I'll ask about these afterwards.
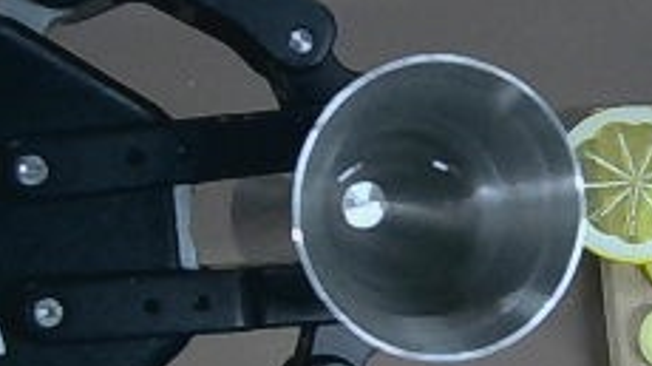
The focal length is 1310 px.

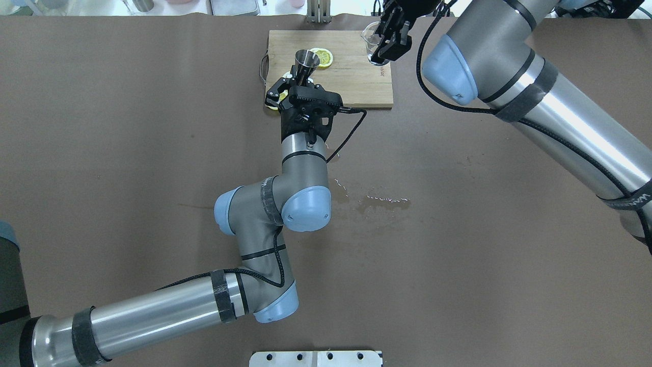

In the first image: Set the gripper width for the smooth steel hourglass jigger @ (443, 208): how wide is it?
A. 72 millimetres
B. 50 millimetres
B. 50 millimetres
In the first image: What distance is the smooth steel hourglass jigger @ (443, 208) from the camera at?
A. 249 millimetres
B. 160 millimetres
A. 249 millimetres
